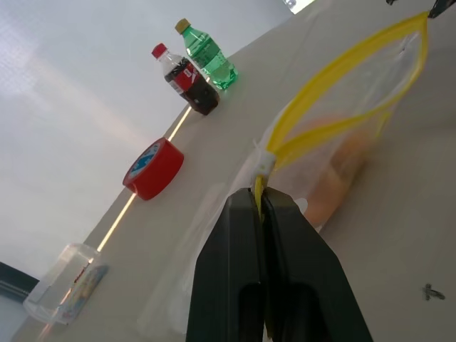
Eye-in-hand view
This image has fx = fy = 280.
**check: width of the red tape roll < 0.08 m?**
No

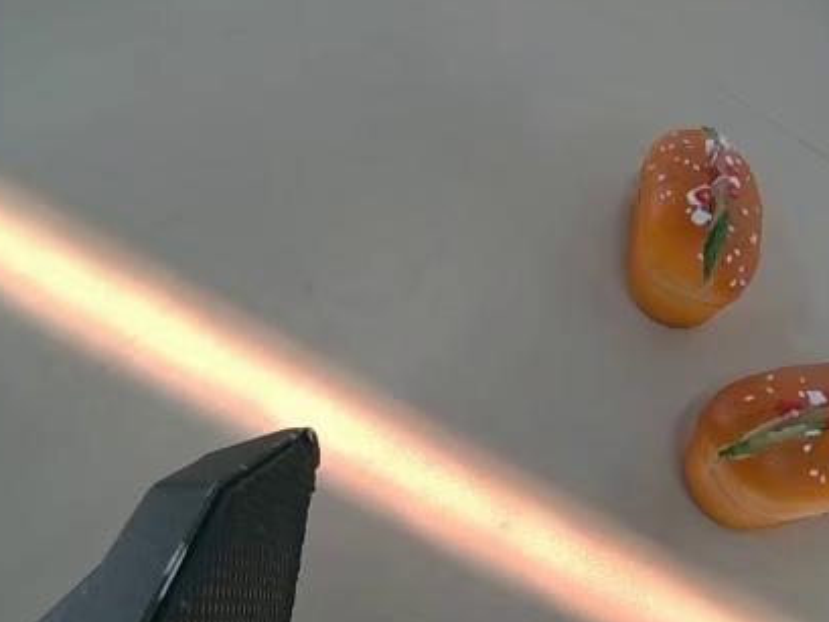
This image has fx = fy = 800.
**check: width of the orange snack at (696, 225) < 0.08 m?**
Yes

